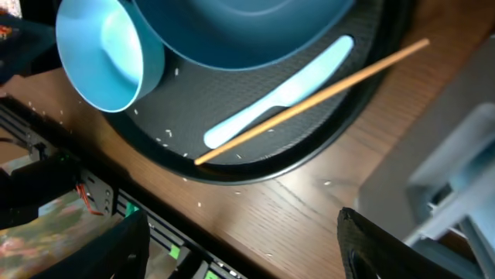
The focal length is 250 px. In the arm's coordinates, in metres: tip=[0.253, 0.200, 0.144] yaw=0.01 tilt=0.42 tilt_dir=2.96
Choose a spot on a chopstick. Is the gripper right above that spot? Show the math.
Chopstick: at (349, 82)
Going straight down, the gripper lands at: (314, 124)
Gap right in the picture: about 0.025 m
Gap up in the picture: about 0.041 m
Picture right, in the arm's axes = (cos(yaw), sin(yaw)) = (cos(0.01), sin(0.01)) = (1.000, 0.010)
Picture up, in the arm's axes = (-sin(yaw), cos(yaw)) = (-0.010, 1.000)
Move = gap right * picture right + gap up * picture up = 0.025 * (1.000, 0.010) + 0.041 * (-0.010, 1.000) = (0.025, 0.041) m
New position = tip + move = (0.253, 0.200) + (0.025, 0.041) = (0.278, 0.241) m
Length of the move = sqrt(0.025^2 + 0.041^2) = 0.048 m
Lined up (within 0.02 m)? 0.048 >= 0.02, so no
